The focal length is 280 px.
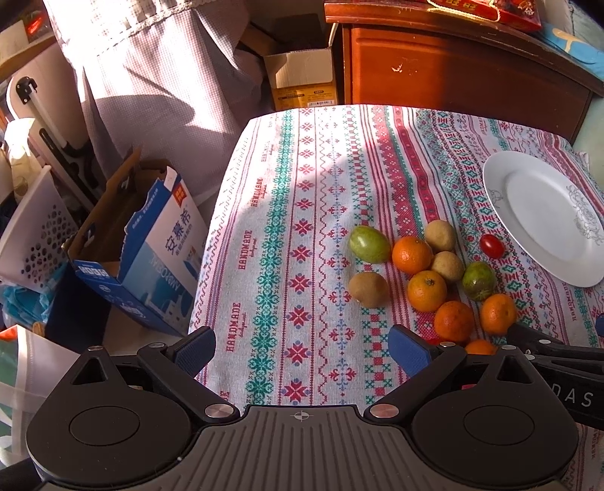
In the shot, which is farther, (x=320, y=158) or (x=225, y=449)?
(x=320, y=158)

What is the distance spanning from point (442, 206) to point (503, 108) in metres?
0.266

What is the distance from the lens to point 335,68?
1.478 feet

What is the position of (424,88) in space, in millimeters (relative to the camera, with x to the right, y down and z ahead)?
(177, -251, 326)

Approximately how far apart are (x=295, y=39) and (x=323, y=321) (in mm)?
761

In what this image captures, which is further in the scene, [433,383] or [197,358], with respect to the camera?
[197,358]

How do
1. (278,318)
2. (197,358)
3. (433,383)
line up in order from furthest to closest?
1. (278,318)
2. (197,358)
3. (433,383)

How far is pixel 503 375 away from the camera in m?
0.074

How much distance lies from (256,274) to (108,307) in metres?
0.603

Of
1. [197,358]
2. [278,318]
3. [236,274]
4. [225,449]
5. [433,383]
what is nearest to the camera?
[225,449]

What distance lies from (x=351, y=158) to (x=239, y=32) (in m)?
0.343

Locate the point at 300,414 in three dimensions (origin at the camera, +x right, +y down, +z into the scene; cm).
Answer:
(-0.1, 3.6, 6.0)

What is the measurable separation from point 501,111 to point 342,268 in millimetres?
387

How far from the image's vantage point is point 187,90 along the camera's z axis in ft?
1.275

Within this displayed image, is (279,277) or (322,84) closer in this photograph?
(279,277)

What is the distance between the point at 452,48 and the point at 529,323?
1.157 feet

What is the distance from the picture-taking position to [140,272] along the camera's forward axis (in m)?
0.397

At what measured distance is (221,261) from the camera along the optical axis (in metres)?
0.240

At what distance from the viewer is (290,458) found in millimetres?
46

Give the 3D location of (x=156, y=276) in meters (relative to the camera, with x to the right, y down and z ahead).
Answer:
(-0.252, 0.026, 0.437)

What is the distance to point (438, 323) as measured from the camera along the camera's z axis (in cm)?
18.1

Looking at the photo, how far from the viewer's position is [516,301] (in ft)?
0.642

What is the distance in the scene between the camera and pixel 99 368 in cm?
7.2
